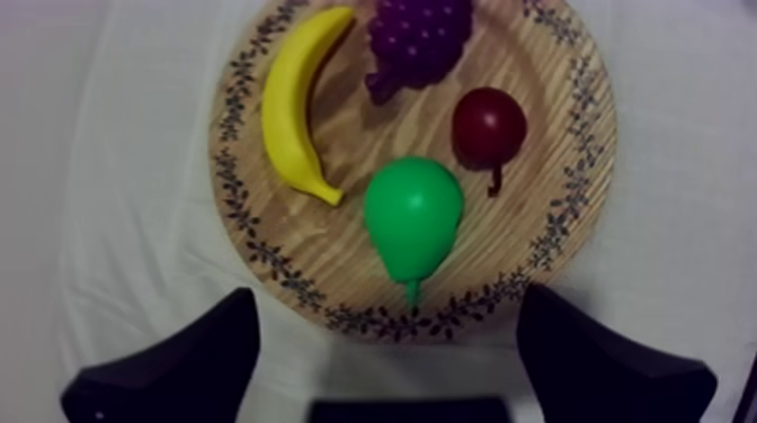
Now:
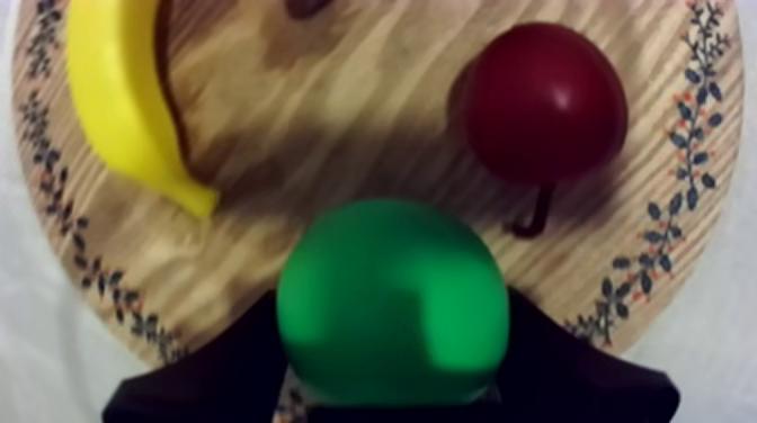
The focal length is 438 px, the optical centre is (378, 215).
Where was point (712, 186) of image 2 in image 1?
[602, 151]
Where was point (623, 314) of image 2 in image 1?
[565, 233]
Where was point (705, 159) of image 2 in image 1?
[594, 138]
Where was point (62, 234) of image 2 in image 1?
[240, 229]
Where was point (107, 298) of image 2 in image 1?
[268, 265]
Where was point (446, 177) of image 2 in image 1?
[455, 172]
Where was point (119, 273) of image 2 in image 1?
[278, 249]
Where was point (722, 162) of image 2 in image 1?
[606, 137]
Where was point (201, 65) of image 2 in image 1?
[329, 131]
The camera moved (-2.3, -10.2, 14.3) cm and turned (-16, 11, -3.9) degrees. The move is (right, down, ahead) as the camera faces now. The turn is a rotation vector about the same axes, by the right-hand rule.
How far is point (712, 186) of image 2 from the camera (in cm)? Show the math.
Same point in image 1: (602, 151)
Lens distortion: too large to triangulate
Depth ≈ 13.5 cm
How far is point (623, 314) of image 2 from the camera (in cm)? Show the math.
Same point in image 1: (565, 233)
Lens distortion: too large to triangulate
Depth ≈ 15.2 cm
